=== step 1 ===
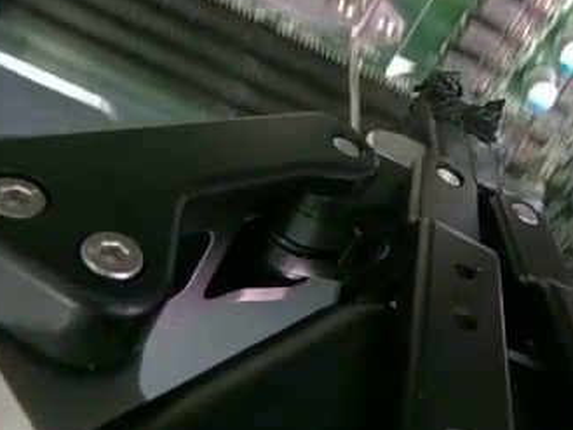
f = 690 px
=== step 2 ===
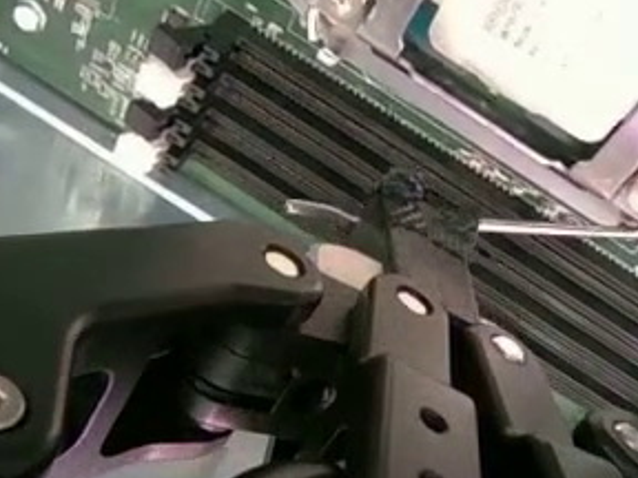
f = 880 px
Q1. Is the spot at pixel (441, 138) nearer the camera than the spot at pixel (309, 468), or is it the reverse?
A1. The spot at pixel (309, 468)

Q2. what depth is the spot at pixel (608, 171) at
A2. Approximately 166 millimetres

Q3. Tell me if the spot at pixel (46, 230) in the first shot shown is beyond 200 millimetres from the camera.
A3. Nope

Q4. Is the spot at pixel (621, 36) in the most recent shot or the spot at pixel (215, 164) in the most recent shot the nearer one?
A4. The spot at pixel (621, 36) in the most recent shot

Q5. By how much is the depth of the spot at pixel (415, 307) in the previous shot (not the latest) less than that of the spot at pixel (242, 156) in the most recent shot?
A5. 124 millimetres

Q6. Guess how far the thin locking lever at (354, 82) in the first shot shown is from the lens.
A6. Approximately 197 millimetres

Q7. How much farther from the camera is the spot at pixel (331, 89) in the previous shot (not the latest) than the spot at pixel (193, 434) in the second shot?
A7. 94 millimetres

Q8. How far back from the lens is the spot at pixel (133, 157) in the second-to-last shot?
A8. Approximately 89 millimetres

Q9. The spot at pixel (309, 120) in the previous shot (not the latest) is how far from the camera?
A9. Approximately 113 millimetres

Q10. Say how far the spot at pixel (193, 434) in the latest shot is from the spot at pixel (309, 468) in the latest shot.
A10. Approximately 25 millimetres

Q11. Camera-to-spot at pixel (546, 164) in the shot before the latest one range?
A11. Approximately 202 millimetres

